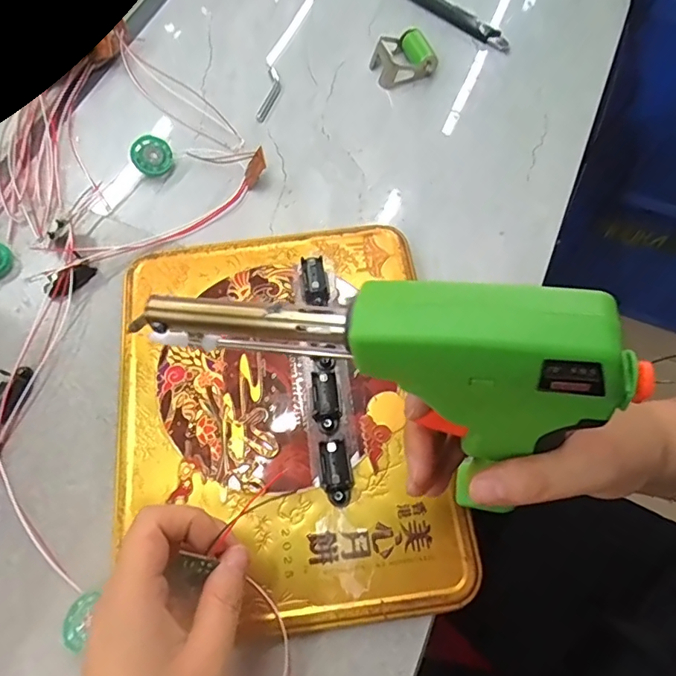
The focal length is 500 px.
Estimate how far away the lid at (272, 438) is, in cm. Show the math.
Edges: (303, 232), (300, 633)
Real size ≈ 24.2 cm
Size in the image = √((303 − 300)² + (633 − 232)²) = 401 px
Distance from the camera = focal length × real size / size in the image = 500 × 24.2 / 401 = 30.2 cm
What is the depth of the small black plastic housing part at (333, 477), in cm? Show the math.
Edges: (332, 440), (339, 507)
Real size ≈ 3.7 cm
Size in the image = √((339 − 332)² + (507 − 440)²) = 67 px
Distance from the camera = focal length × real size / size in the image = 500 × 3.7 / 67 = 27.6 cm
